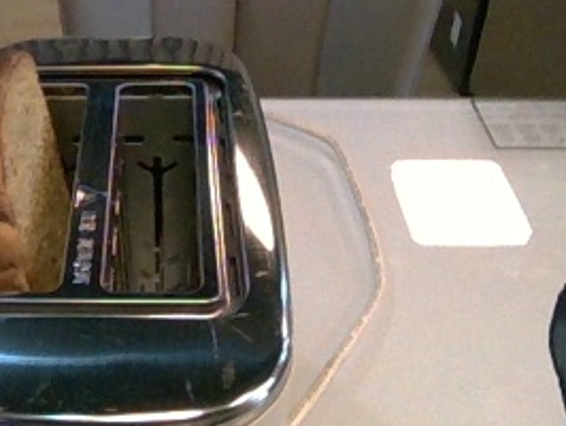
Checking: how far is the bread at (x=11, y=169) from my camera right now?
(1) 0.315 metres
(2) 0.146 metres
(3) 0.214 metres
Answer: 1
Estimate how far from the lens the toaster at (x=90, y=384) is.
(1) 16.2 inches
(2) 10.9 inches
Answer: 2
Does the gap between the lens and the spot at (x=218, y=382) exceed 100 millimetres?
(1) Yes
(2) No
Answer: 1
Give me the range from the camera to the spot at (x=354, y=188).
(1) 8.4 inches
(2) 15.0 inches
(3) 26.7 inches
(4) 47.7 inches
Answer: 3
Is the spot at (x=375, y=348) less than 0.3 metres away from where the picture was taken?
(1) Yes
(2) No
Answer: 2
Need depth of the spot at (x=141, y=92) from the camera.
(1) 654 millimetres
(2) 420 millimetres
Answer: 2
